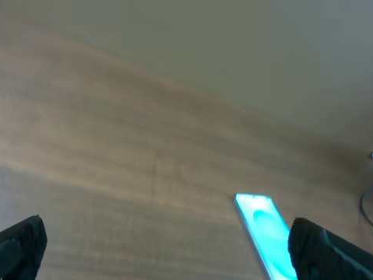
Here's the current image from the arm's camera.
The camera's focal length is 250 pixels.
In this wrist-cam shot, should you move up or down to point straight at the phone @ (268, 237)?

Down.

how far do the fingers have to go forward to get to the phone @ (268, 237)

6.4 inches.

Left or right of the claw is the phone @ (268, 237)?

Right.

